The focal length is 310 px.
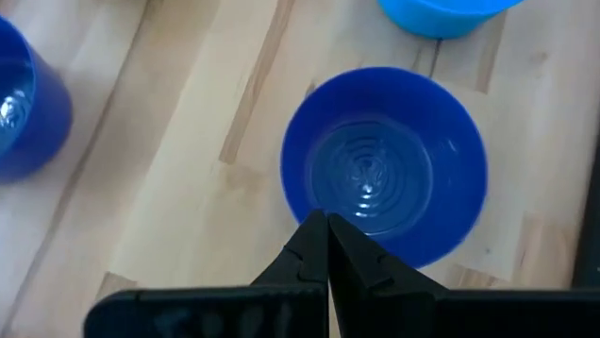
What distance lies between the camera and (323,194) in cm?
21.5

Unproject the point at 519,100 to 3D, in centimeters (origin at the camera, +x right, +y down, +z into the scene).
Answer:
(16.8, -5.2, 23.1)

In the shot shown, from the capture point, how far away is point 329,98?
0.639 ft

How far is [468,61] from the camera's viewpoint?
0.776 ft

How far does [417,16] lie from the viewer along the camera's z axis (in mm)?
213

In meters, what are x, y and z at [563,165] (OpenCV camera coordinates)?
(0.195, -0.002, 0.222)

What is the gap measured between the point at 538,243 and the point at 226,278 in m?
0.22

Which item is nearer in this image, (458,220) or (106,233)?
(458,220)

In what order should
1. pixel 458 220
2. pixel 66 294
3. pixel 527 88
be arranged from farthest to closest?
1. pixel 527 88
2. pixel 66 294
3. pixel 458 220

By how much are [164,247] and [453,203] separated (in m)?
0.19

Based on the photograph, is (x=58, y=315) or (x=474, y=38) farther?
(x=474, y=38)

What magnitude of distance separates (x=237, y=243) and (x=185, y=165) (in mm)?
66

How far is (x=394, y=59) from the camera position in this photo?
0.24 meters

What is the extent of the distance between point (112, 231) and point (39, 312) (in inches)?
2.67

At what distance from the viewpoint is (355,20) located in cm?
24.1

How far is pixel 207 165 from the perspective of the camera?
21.9 cm

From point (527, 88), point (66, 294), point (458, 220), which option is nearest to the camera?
point (458, 220)

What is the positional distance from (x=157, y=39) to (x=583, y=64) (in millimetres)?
333

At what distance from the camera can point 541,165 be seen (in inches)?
8.74

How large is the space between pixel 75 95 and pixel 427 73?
26.6 cm

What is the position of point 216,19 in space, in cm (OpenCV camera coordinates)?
(-6.5, -11.7, 23.9)

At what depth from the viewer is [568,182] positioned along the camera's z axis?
22.0cm
